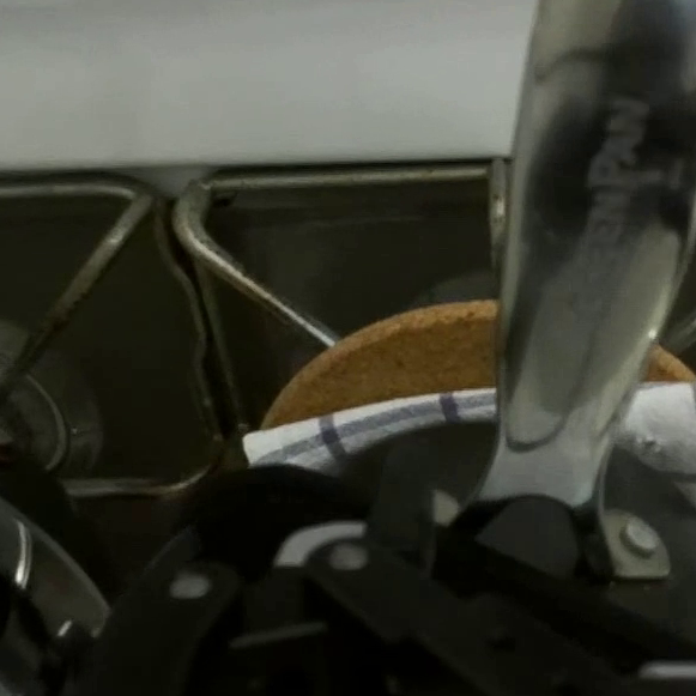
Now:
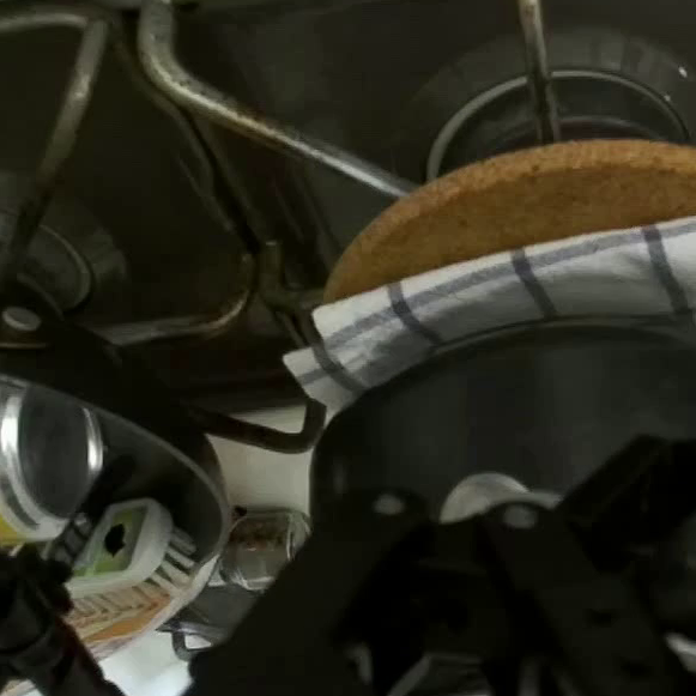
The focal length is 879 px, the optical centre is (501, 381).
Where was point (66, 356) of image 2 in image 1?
[23, 476]
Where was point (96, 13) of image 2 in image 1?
[145, 191]
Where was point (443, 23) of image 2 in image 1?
[430, 250]
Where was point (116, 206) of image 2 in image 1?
[111, 376]
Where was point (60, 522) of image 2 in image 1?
out of view
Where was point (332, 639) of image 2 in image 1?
on the gripper
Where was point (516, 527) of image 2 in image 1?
on the gripper
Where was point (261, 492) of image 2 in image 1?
out of view
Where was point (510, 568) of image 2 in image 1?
on the gripper
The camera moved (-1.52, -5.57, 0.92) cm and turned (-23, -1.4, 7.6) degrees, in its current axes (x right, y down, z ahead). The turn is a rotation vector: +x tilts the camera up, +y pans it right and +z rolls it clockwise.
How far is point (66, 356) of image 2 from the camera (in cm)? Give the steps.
Same point in image 1: (23, 476)
Lens distortion: small
Without the rotation = (23, 476) rotated by (23, 1.4, -7.6) degrees = (33, 181)
Disparity in y = 181 - 356 = -175 px
Pixels from centre = 181 - 381 = -200 px
Depth = (focal length * move down - pixels from centre * move ahead) / disparity = (879 * (-5.57) - (-200) * 0.92) / (-175) = (-4896.03 - (-184)) / (-175) = -4712.03 / (-175) = 26.9 cm
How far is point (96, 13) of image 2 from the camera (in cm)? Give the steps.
Same point in image 1: (145, 191)
Lens distortion: small
Without the rotation = (145, 191) rotated by (23, 1.4, -7.6) degrees = (57, -171)
Disparity in y = -171 - 13 = -184 px
Pixels from centre = -171 - 381 = -552 px
Depth = (focal length * move down - pixels from centre * move ahead) / disparity = (879 * (-5.57) - (-552) * 0.92) / (-184) = (-4896.03 - (-507.84)) / (-184) = -4388.19 / (-184) = 23.8 cm
